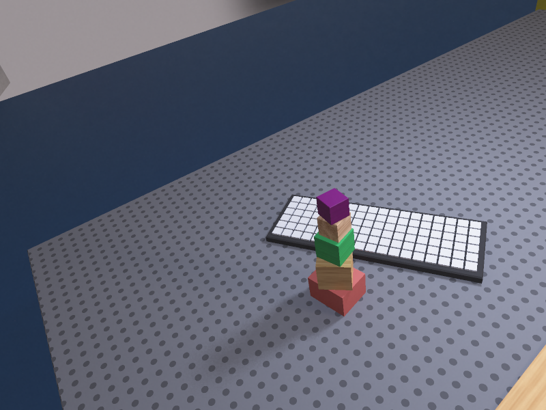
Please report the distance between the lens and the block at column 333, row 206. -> 51.1 cm
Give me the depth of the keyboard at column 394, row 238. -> 69.3 cm
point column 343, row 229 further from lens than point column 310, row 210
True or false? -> False
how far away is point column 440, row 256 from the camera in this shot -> 64.7 cm
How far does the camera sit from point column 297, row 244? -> 72.8 cm
